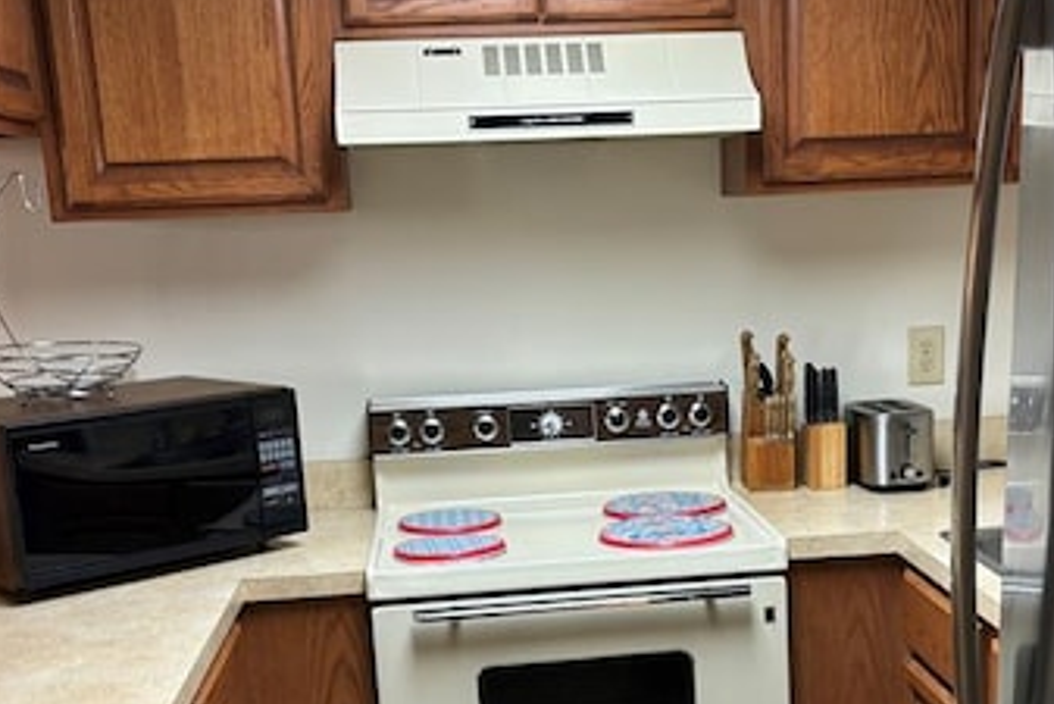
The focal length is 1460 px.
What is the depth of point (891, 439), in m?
2.83
